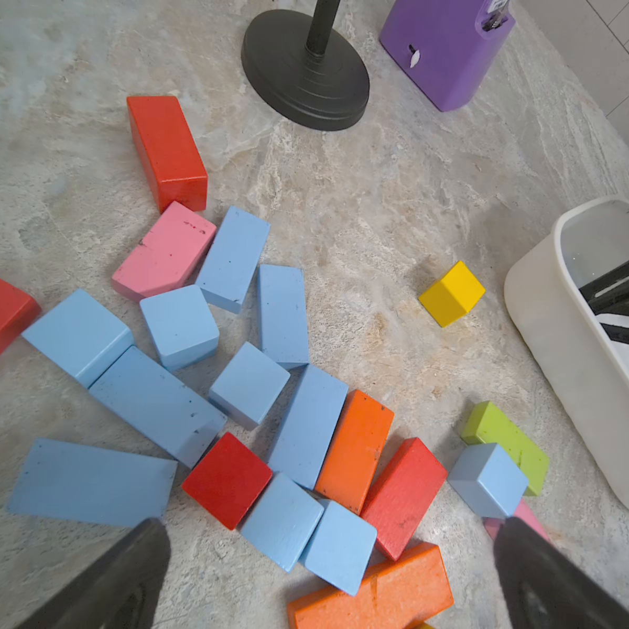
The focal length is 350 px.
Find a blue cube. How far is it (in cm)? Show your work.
Position in the image: (179, 317)
Edges: (169, 291), (195, 361)
Size in pixels = √((195 - 169)² + (361 - 291)²) = 75 px
Real size ≈ 3.5 cm
Depth = focal length · real size / size in pixels = 350 · 3.5 / 75 = 16.3 cm
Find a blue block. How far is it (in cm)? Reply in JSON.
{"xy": [77, 335], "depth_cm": 15.3}
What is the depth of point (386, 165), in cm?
30.2
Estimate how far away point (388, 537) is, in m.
0.186
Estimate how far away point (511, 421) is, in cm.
24.2
